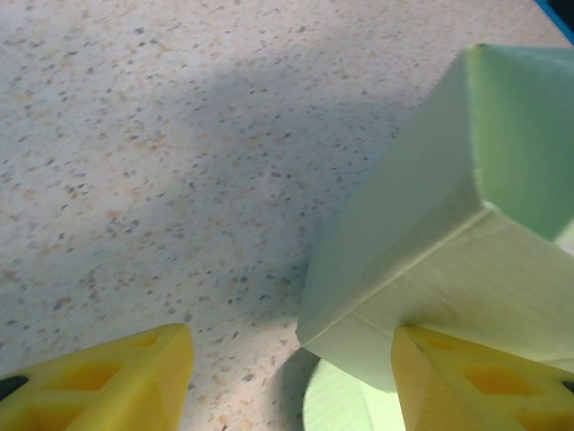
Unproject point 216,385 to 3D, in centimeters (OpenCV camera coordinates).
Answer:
(-2.8, 6.8, 13.8)

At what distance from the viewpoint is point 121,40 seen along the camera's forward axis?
0.178 meters

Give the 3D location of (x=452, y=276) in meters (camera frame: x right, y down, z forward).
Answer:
(0.033, 0.012, 0.070)

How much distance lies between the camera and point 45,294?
0.126 m

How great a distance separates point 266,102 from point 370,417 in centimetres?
16.9

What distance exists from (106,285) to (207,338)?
0.148 ft

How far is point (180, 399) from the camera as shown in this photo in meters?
0.086

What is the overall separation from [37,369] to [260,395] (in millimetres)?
95

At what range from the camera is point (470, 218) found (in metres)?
0.058

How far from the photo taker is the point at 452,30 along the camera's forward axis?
0.328 m

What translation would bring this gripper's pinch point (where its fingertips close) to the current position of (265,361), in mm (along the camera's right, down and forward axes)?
(-11, 28, 55)

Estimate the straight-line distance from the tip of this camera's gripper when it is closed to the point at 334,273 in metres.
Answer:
0.030

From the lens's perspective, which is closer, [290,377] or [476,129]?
[476,129]

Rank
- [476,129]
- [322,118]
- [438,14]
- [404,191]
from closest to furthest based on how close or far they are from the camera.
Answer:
[476,129]
[404,191]
[322,118]
[438,14]

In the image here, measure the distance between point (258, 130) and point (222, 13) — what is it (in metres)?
0.084

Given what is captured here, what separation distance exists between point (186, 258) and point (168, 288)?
0.015 m

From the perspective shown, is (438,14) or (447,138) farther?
(438,14)

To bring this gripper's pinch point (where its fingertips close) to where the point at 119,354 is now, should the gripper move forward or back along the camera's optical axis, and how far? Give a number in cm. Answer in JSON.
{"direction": "back", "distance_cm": 2.0}

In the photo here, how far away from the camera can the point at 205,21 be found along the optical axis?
0.206 m

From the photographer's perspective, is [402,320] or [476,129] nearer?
[476,129]

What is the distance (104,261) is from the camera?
13.8 centimetres

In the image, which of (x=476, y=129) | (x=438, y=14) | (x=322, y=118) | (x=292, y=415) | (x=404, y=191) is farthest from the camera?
(x=438, y=14)

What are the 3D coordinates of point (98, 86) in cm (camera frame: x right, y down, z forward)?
(-8.9, -6.1, 16.4)

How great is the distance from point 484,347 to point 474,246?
28 millimetres

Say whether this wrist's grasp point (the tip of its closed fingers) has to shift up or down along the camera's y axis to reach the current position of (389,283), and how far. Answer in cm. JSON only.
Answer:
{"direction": "up", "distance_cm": 1.8}

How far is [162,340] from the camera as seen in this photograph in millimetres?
79

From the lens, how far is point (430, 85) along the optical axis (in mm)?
277
